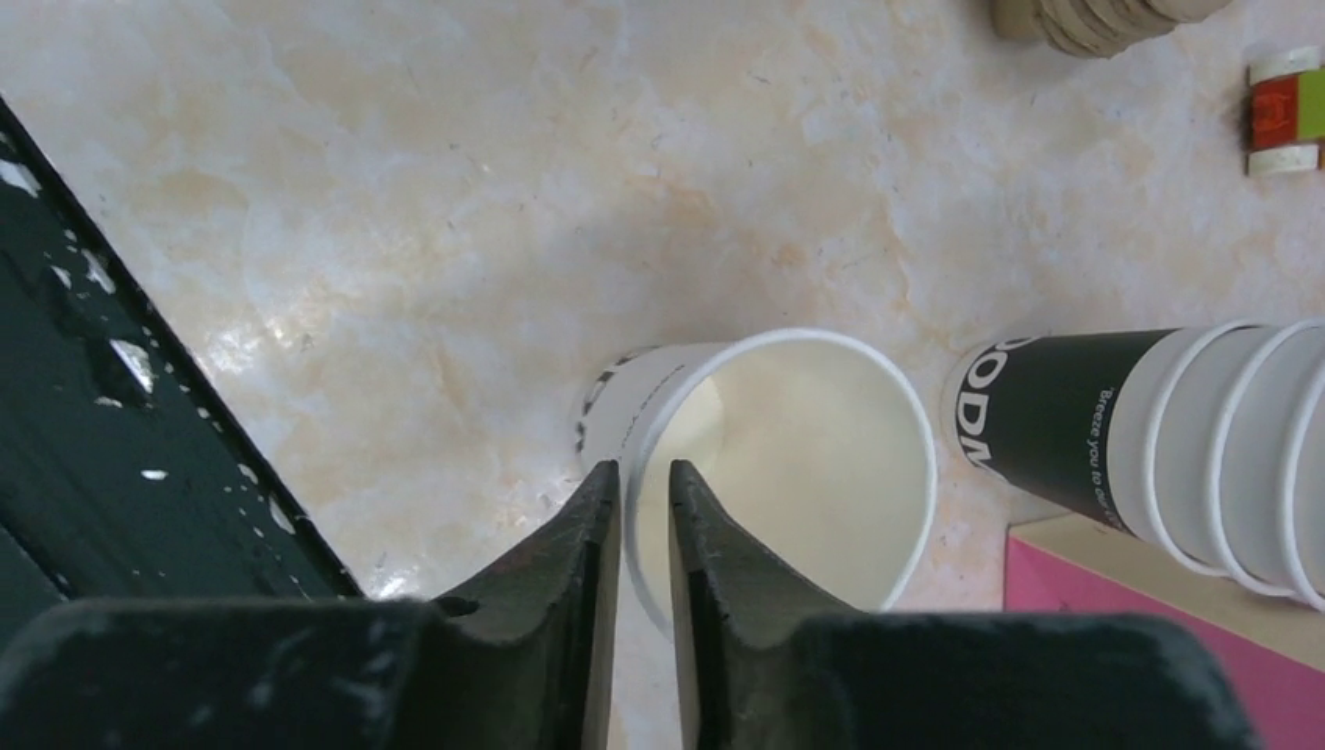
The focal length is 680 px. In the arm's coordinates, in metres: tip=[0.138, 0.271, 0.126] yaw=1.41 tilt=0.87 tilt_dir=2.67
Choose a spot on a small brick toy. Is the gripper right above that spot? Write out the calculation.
Small brick toy: at (1285, 77)
Spot straight below the gripper: (547, 417)
Error right in the picture ≈ 0.374 m
Error up in the picture ≈ 0.166 m
Picture right, in the arm's axes = (cos(yaw), sin(yaw)) = (cos(1.41), sin(1.41)) = (0.160, 0.987)
Picture up, in the arm's axes = (-sin(yaw), cos(yaw)) = (-0.987, 0.160)
Move = error right × picture right + error up × picture up = 0.374 × (0.160, 0.987) + 0.166 × (-0.987, 0.160) = (-0.104, 0.396) m
Target = tip + move = (0.138, 0.271) + (-0.104, 0.396) = (0.034, 0.667) m
Length of the move = √((-0.104)² + 0.396²) = 0.409 m
Lined up (within 0.02 m)? 0.409 ≥ 0.02, so no
